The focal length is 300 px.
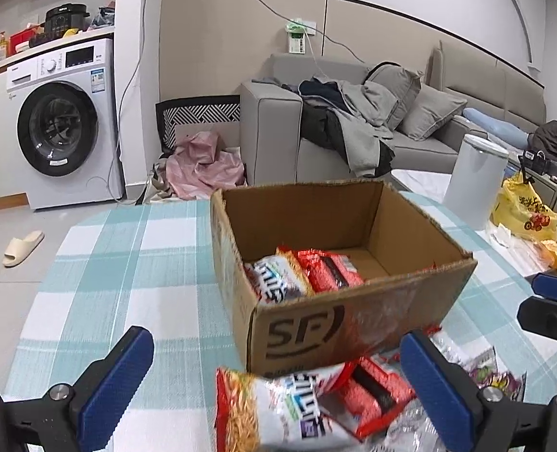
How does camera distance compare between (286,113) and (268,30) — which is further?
(268,30)

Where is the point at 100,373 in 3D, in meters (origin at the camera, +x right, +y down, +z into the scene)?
(-0.054, 0.044, 0.070)

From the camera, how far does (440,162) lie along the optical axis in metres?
1.41

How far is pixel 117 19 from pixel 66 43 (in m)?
0.28

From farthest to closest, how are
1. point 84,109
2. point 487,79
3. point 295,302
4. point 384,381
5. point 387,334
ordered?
point 487,79, point 84,109, point 387,334, point 384,381, point 295,302

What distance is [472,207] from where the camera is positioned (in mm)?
642

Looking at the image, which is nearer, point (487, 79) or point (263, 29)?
point (263, 29)

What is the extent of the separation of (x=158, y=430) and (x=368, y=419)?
155 mm

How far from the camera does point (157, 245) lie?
370 millimetres

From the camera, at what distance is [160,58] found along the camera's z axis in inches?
60.06

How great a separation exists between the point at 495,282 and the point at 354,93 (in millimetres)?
1317

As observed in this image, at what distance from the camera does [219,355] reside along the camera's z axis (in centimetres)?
23.9

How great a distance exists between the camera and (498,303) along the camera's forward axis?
12.08 inches

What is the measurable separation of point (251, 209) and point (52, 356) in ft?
0.84

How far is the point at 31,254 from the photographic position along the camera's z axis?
967 mm

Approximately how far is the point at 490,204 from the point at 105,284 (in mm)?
836

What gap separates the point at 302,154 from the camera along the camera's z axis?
1.25 metres

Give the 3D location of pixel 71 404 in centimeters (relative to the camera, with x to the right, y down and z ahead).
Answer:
(-5.6, 4.7, 5.4)

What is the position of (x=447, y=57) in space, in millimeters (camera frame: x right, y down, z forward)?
(1250, -1278, 1682)

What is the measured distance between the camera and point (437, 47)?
5.698 ft

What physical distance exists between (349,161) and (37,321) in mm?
1220

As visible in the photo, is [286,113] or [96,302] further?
[286,113]

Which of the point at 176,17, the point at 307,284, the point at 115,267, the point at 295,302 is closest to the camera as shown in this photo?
the point at 295,302
